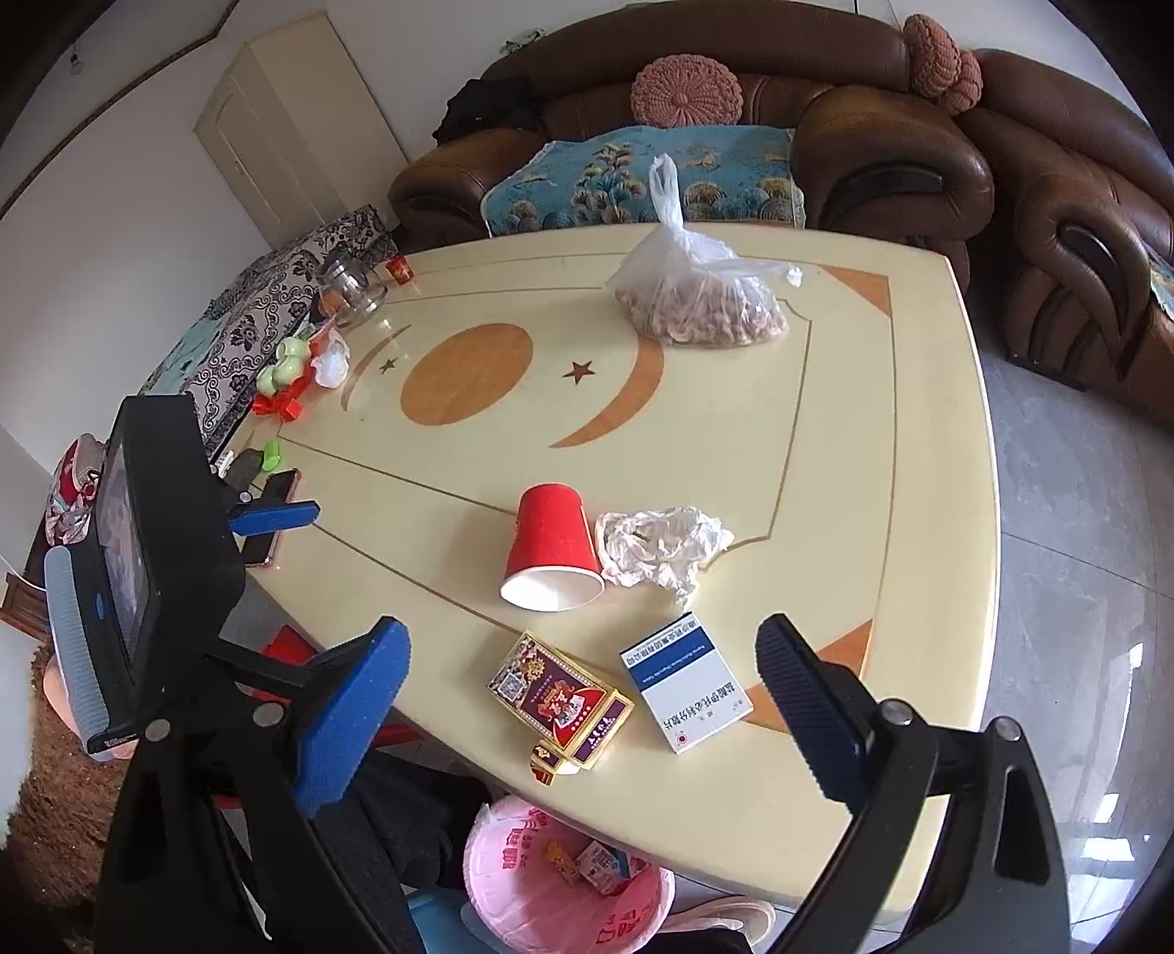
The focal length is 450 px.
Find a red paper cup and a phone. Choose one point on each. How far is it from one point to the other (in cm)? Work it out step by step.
Red paper cup: pixel (551, 547), depth ≈ 32.0 cm
Phone: pixel (282, 486), depth ≈ 57.2 cm
Offset in the image plane ≈ 43.1 cm
Depth offset = 57.2 - 32.0 = 25.2 cm
Straight-line distance = √(offset in the image plane² + depth offset²) = √(43.1² + 25.2²) = 49.9 cm
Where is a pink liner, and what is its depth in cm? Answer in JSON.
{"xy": [566, 881], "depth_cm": 53.0}
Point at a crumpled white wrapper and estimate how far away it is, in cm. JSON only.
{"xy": [661, 544], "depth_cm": 33.0}
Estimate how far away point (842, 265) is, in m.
0.479
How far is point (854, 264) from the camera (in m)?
0.473
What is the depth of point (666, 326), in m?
0.478
